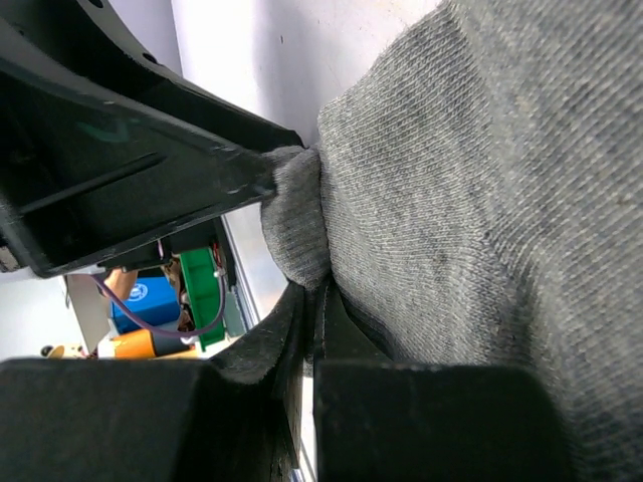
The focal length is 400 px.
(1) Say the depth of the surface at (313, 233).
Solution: 13.5 centimetres
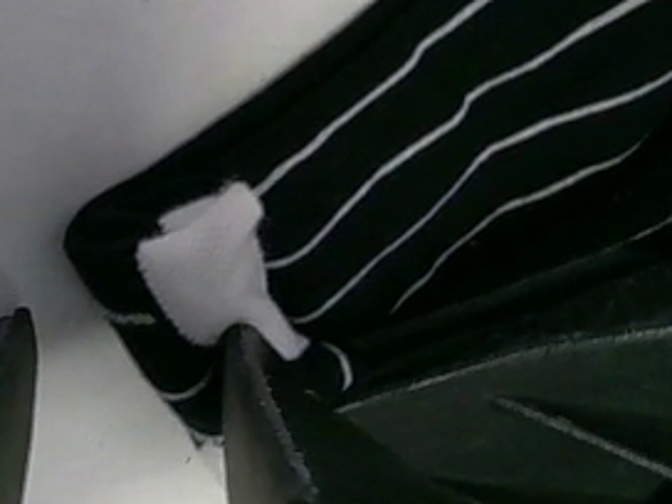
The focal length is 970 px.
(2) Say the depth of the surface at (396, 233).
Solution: 17.1 centimetres
